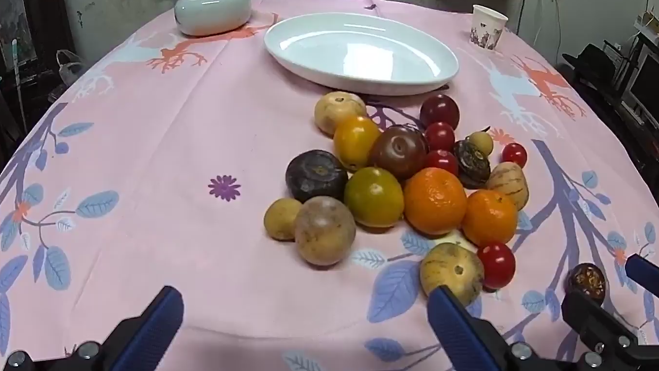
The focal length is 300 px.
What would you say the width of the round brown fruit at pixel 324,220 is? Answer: 1.4 in
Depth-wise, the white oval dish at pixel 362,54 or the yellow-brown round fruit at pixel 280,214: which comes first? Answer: the yellow-brown round fruit
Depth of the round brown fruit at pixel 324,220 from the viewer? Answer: 6.4 in
